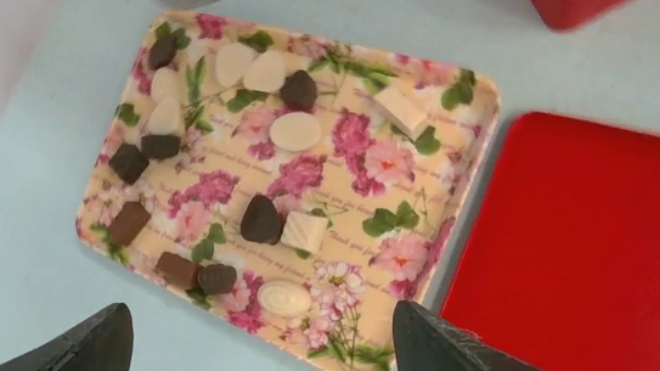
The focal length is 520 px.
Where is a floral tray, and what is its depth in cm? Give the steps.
Position in the image: (357, 363)
Endpoints: (222, 319), (336, 41)
Span in pixels = sqrt((336 - 222)**2 + (319 - 41)**2) = 300 px
Real span ~ 21.6 cm
Depth = focal length * real span / span in pixels = 520 * 21.6 / 300 = 37.4 cm
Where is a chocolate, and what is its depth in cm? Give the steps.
Position in the image: (261, 219)
Endpoints: (256, 243), (270, 200)
Span in pixels = sqrt((270 - 256)**2 + (243 - 200)**2) = 45 px
Real span ~ 3.2 cm
Depth = focal length * real span / span in pixels = 520 * 3.2 / 45 = 37.0 cm
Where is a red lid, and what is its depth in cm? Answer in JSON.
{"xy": [624, 259], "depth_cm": 29.3}
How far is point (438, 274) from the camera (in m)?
0.34
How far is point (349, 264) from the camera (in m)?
0.36
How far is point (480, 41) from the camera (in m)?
0.34
